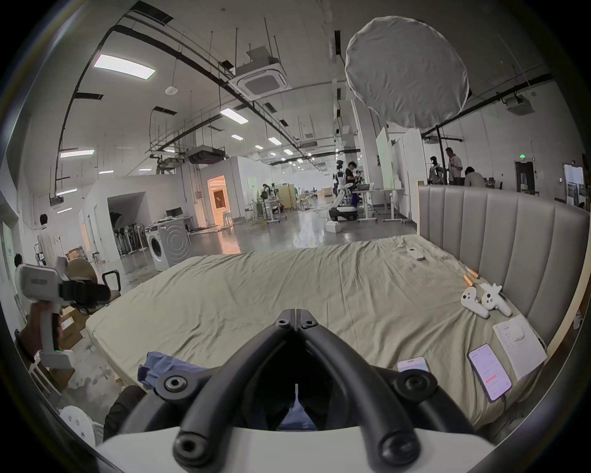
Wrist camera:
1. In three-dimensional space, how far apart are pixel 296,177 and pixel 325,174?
4.4 feet.
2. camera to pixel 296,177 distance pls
25.0 feet.
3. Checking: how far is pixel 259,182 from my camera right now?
25.9 feet.
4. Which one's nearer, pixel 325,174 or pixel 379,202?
Pixel 379,202.
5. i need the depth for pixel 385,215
13.8 feet.
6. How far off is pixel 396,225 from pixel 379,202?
8.0 feet.
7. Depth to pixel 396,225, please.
10.4 feet.
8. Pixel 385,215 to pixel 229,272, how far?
14.1 feet.
